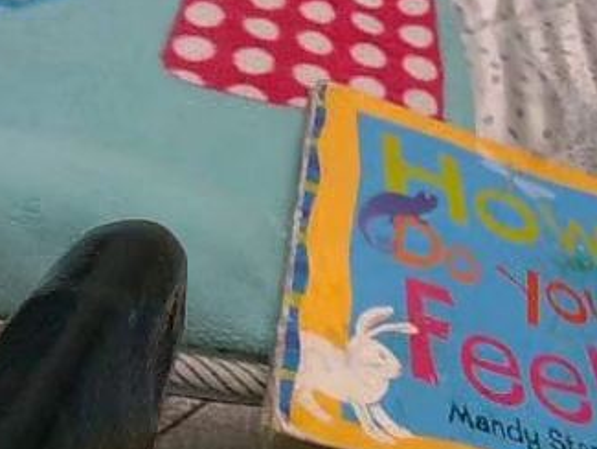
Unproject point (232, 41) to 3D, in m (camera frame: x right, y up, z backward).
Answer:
(-0.030, 0.085, -0.351)

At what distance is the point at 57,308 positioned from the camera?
75 millimetres

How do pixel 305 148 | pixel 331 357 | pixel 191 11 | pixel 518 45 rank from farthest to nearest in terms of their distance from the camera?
pixel 518 45, pixel 191 11, pixel 305 148, pixel 331 357

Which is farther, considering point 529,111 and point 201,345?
point 529,111

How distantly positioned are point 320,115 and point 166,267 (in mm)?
220

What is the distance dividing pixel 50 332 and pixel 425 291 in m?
0.187

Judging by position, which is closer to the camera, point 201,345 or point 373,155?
point 201,345

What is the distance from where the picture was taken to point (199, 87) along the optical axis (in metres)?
0.319

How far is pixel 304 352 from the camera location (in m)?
0.208

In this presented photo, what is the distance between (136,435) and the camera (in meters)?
0.082

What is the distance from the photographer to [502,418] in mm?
213

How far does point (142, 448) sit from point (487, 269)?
20.1 cm

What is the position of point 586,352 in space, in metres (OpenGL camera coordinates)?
(0.100, -0.044, -0.249)

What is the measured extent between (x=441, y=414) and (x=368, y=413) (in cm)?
2.3

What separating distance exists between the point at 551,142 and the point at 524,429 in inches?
7.62

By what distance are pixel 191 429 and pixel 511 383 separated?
0.319ft

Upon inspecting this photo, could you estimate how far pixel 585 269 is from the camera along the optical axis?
0.287 metres

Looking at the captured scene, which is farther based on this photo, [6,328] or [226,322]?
[226,322]

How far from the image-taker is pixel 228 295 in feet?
0.752

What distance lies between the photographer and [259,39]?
0.357m

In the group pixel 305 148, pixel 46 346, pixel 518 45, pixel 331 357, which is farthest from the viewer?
pixel 518 45

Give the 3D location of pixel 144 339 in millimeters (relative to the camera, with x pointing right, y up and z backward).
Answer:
(-16, -12, -81)

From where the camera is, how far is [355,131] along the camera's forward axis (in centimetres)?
30.5
